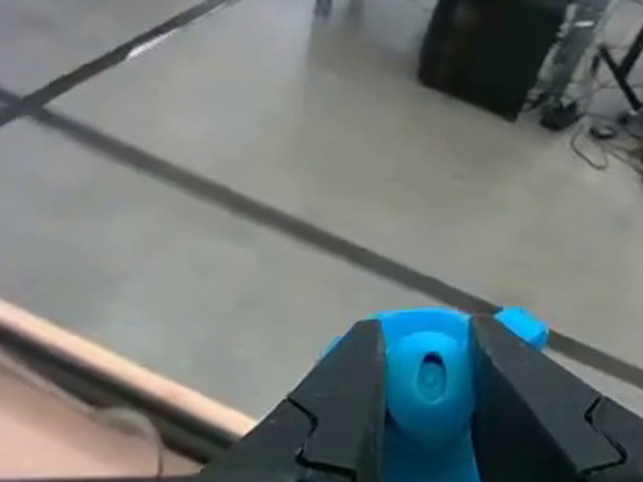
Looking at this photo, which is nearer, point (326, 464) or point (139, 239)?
point (326, 464)

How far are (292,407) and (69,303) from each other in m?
1.582

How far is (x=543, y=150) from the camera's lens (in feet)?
8.351

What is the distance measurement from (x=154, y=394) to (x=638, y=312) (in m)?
1.912

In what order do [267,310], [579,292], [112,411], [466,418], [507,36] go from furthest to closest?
[507,36] → [579,292] → [267,310] → [112,411] → [466,418]

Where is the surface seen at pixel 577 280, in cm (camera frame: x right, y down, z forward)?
(85.4, 13.2, 198.1)

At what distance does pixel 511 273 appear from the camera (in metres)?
1.943

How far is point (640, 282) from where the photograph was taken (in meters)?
2.042

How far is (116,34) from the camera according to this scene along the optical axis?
98.11 inches

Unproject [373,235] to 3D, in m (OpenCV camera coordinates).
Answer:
(0.167, -0.018, 1.935)

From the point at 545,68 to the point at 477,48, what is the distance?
0.357m

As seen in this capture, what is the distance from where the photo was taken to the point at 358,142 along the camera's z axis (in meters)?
2.292

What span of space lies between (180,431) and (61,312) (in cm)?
123.6

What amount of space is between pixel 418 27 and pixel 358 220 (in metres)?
1.608

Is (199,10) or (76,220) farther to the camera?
(199,10)

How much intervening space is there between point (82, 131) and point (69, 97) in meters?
0.191

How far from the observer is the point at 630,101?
283.2 cm

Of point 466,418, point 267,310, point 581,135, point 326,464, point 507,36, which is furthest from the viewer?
point 581,135

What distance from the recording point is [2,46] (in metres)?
2.273

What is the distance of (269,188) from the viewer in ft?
6.536

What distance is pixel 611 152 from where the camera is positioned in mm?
2662

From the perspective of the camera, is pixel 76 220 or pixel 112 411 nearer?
pixel 112 411

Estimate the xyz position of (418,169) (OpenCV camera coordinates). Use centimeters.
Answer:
(36.1, -26.3, 224.8)
